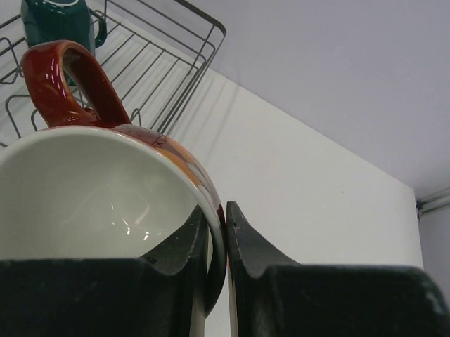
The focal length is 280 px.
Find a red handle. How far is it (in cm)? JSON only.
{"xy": [44, 60], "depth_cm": 10.4}
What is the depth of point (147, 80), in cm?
48.2
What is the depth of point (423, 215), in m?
0.65
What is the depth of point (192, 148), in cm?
45.6
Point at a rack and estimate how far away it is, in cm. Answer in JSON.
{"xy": [155, 57], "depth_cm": 51.6}
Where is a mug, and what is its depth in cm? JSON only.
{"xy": [95, 185], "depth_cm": 14.3}
